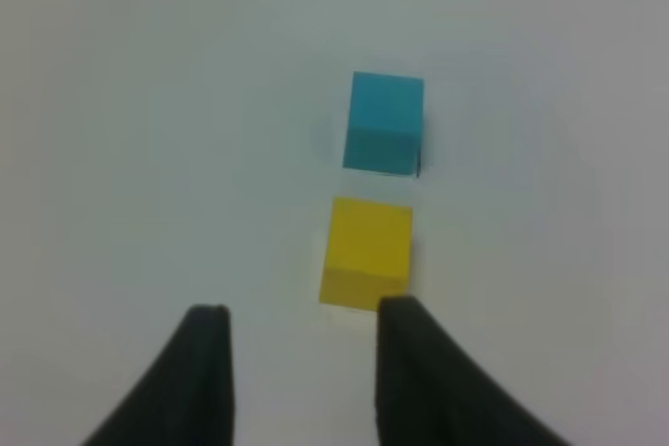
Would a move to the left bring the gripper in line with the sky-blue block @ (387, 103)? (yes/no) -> No.
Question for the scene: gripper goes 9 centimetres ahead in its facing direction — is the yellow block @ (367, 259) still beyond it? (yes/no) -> Yes.
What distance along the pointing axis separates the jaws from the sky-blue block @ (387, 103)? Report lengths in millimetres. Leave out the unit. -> 298
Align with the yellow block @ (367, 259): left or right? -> right
